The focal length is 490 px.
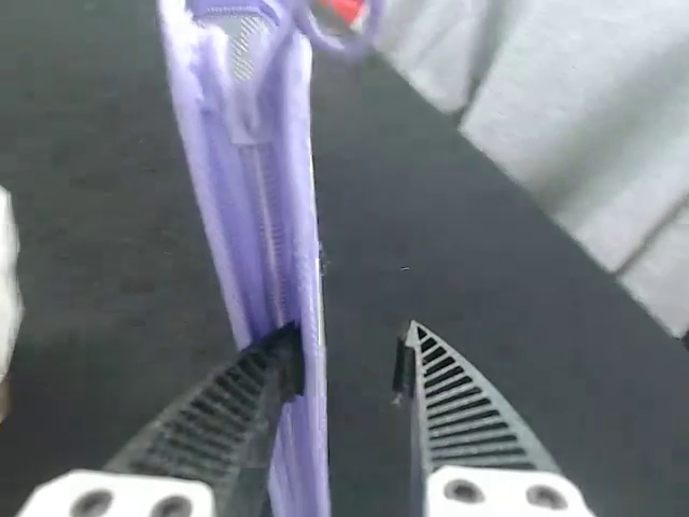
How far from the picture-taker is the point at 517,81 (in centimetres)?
54.5

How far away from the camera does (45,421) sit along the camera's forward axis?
0.724 feet

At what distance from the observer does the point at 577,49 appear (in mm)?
507

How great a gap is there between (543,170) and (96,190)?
454 mm

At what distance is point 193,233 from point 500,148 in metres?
0.393

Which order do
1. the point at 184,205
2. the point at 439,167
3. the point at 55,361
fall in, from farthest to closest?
the point at 439,167, the point at 184,205, the point at 55,361

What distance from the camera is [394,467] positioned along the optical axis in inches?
10.43

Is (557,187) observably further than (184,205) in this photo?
Yes

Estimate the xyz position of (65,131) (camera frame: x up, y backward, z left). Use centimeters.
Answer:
(8.2, -33.4, 18.6)

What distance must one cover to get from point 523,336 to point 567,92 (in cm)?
30.3

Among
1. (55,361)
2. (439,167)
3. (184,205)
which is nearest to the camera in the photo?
(55,361)

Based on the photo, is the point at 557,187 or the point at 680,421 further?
the point at 557,187

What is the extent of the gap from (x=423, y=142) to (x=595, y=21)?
0.704ft

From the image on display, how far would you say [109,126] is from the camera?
1.152ft

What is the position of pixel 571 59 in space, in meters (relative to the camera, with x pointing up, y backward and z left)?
(0.202, -0.513, -0.243)

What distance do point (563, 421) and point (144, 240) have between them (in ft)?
0.966

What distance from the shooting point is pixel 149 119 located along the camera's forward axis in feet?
1.215

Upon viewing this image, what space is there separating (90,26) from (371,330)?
1.153 feet

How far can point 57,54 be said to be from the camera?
1.248 ft

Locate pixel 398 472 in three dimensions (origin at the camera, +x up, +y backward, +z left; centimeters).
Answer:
(-11.8, -26.4, -3.3)

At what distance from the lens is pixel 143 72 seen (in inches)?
15.83

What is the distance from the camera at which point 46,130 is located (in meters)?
0.329

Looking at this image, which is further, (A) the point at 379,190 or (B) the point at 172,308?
(A) the point at 379,190
